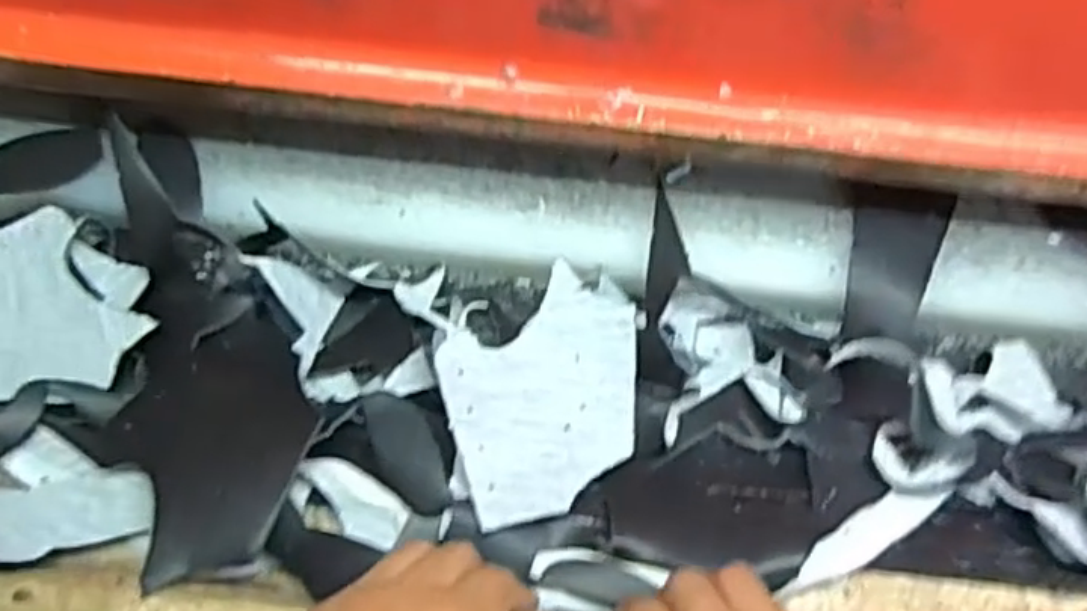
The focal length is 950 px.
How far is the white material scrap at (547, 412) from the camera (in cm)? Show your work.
Edges: (554, 264), (554, 517)
Actual span ≈ 13.1 cm
Span in pixels = 517 − 264 = 253 px
Depth = focal length × actual span / span in pixels = 950 × 13.1 / 253 = 49.2 cm
